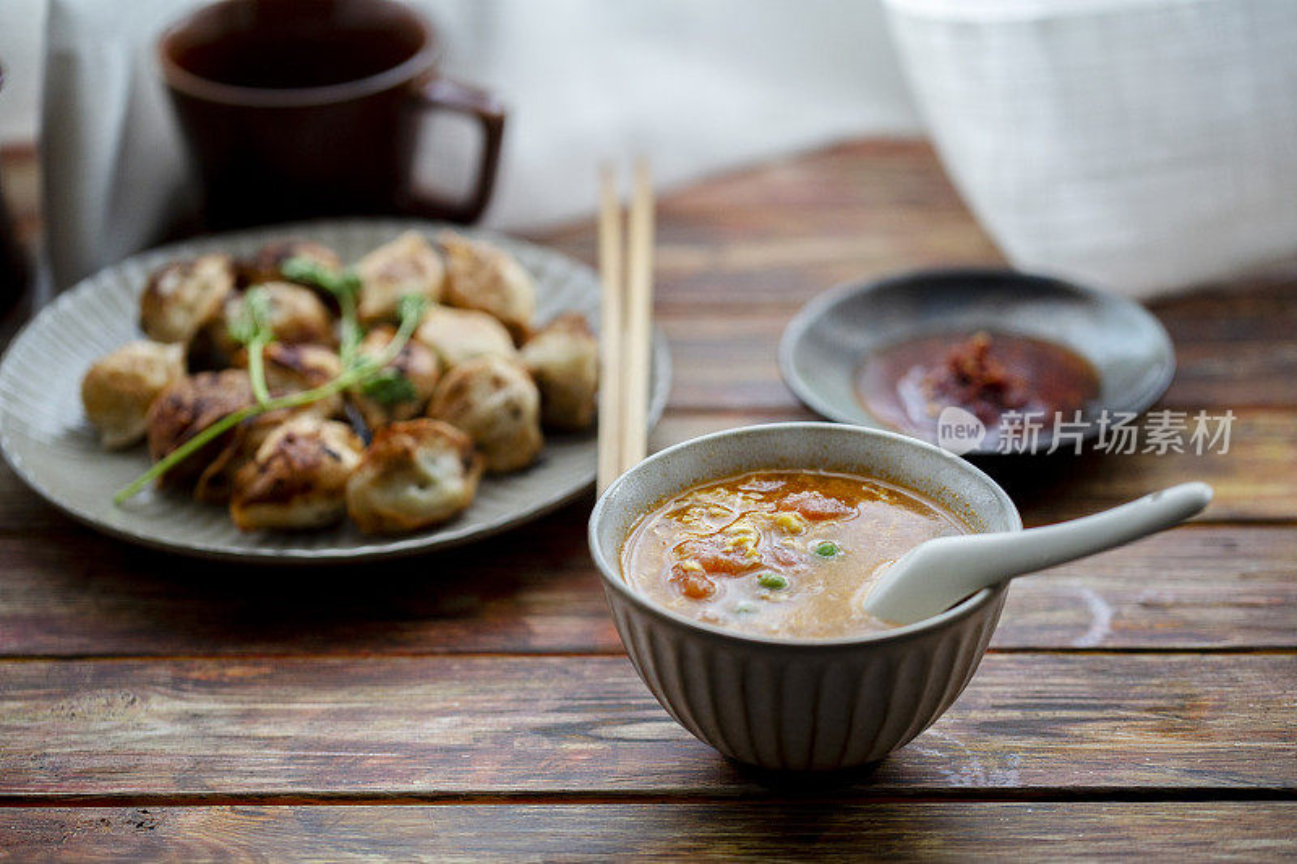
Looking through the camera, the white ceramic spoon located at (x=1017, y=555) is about 56 cm away.
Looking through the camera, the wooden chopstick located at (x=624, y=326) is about 76 cm away.
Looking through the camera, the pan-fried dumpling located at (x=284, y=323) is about 75 cm away.
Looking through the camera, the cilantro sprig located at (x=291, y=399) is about 70 cm away.
